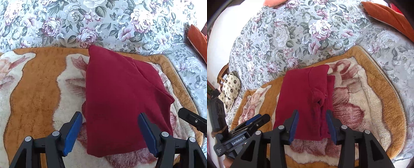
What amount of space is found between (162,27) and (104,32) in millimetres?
289

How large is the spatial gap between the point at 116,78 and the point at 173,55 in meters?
0.397

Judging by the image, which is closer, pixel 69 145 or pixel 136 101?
pixel 69 145

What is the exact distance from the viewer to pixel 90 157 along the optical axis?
0.158 metres

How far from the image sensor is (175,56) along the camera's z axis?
15.56 inches

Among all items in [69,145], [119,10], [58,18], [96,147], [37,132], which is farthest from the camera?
[119,10]

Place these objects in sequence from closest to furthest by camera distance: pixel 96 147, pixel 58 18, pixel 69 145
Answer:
pixel 69 145, pixel 96 147, pixel 58 18

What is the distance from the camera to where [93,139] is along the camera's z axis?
143 millimetres

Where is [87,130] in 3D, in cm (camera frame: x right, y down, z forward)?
(-2.9, 8.0, 16.1)

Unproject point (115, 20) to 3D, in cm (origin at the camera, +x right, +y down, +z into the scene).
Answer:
(4.4, -25.5, 35.3)

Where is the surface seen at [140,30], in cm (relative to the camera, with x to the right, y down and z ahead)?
(15.7, -23.8, 38.5)

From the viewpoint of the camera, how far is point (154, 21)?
1.219ft

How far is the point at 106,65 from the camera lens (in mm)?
228

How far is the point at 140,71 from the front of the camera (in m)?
0.247

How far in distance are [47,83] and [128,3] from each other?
431 millimetres

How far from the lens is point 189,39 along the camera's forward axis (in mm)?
380

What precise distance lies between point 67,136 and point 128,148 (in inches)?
4.20

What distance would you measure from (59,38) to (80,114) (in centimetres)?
35.4

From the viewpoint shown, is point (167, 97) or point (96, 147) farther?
point (167, 97)

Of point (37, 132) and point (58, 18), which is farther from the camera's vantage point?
point (58, 18)

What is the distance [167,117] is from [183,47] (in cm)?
46.7

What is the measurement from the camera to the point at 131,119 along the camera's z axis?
0.512 feet

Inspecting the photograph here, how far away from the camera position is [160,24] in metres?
0.375
